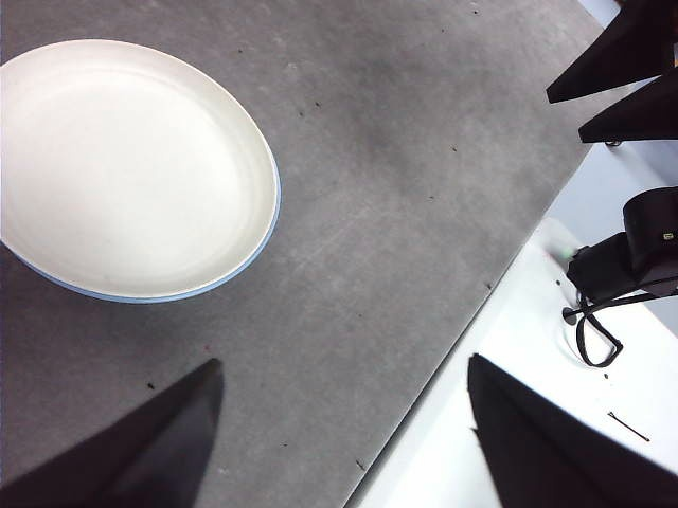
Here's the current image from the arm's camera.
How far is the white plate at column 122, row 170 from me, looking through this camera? About 13.7in
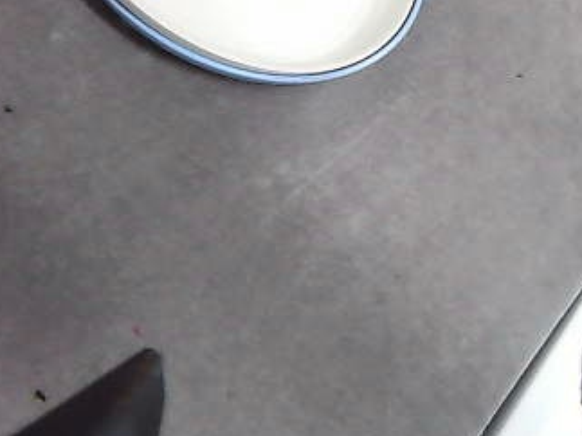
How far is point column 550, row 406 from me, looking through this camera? About 16.0in
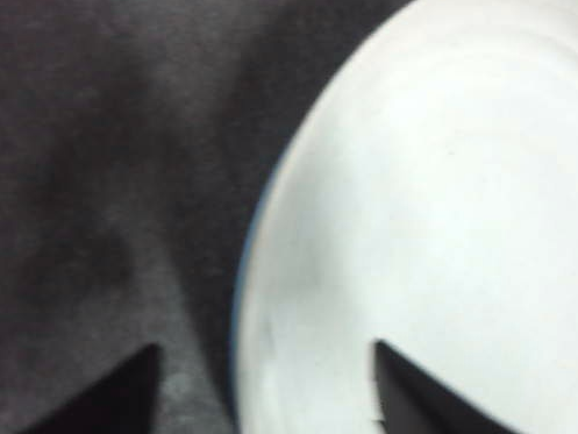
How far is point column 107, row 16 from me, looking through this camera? About 5.8in
